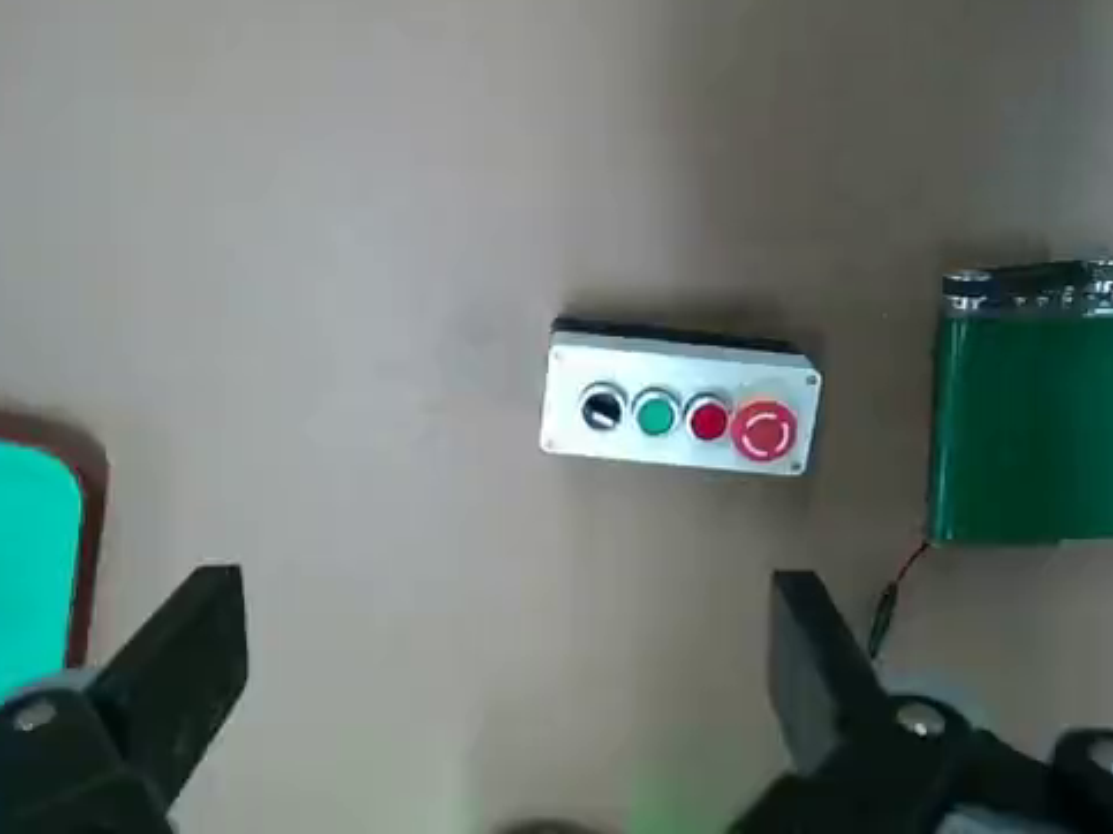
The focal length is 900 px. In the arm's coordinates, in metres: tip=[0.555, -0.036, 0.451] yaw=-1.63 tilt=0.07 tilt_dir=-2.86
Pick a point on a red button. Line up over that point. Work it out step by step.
Red button: at (766, 429)
Spot straight below the gripper: (544, 238)
Gap right in the image ≈ 0.135 m
Gap up in the image ≈ -0.106 m
Image right, in the arm's axes = (cos(yaw), sin(yaw)) = (cos(-1.63), sin(-1.63)) = (-0.059, -0.998)
Image up, in the arm's axes = (-sin(yaw), cos(yaw)) = (0.998, -0.059)
Move = gap right × image right + gap up × image up = 0.135 × (-0.059, -0.998) + (-0.106) × (0.998, -0.059) = (-0.114, -0.128) m
Target = tip + move = (0.555, -0.036) + (-0.114, -0.128) = (0.441, -0.164) m
Distance to move = √((-0.114)² + (-0.128)²) = 0.171 m
Already lined up (within 0.02 m)? 0.171 ≥ 0.02, so no
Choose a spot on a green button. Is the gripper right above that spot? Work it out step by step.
Green button: at (657, 413)
Spot straight below the gripper: (544, 238)
Gap right in the image ≈ 0.069 m
Gap up in the image ≈ -0.098 m
Image right, in the arm's axes = (cos(yaw), sin(yaw)) = (cos(-1.63), sin(-1.63)) = (-0.059, -0.998)
Image up, in the arm's axes = (-sin(yaw), cos(yaw)) = (0.998, -0.059)
Move = gap right × image right + gap up × image up = 0.069 × (-0.059, -0.998) + (-0.098) × (0.998, -0.059) = (-0.102, -0.063) m
Target = tip + move = (0.555, -0.036) + (-0.102, -0.063) = (0.453, -0.099) m
Distance to move = √((-0.102)² + (-0.063)²) = 0.120 m
Lined up (within 0.02 m)? 0.120 ≥ 0.02, so no
